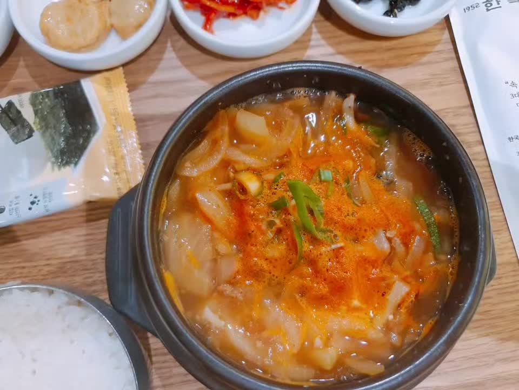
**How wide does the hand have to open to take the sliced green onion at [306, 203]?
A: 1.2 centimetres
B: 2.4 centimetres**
A: 1.2 centimetres

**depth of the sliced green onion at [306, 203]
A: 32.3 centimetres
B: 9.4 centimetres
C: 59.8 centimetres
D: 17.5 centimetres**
A: 32.3 centimetres

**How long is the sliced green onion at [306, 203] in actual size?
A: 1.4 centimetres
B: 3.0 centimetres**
B: 3.0 centimetres

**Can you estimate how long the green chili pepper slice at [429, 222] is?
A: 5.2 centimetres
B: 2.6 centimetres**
B: 2.6 centimetres

